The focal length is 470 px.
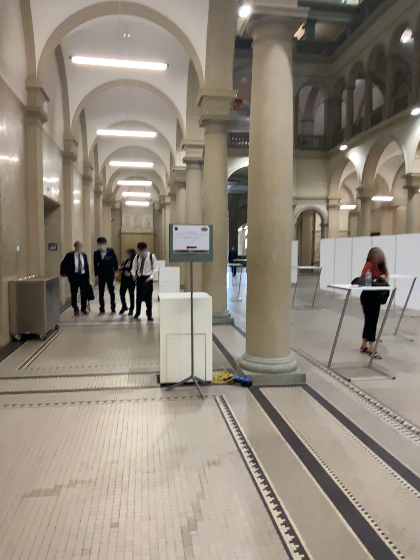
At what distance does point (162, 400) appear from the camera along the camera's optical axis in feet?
15.9

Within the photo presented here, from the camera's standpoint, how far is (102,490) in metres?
2.98

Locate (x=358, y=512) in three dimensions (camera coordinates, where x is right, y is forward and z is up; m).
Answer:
(0.88, 2.74, -1.40)

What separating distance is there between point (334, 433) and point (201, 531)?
180cm

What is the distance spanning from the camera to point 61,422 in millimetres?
4094

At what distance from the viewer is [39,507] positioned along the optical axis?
2764 mm

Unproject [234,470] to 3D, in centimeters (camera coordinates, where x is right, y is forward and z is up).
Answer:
(17, 325, -137)

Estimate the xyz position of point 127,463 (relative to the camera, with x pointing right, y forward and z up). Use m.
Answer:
(-0.59, 3.34, -1.36)

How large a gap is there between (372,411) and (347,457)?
118 centimetres

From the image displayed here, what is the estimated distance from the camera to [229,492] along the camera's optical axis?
295cm

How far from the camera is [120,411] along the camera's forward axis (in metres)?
4.43

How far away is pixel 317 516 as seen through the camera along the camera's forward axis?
2.70 meters

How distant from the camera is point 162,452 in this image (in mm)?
3512

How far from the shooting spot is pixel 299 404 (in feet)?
15.2
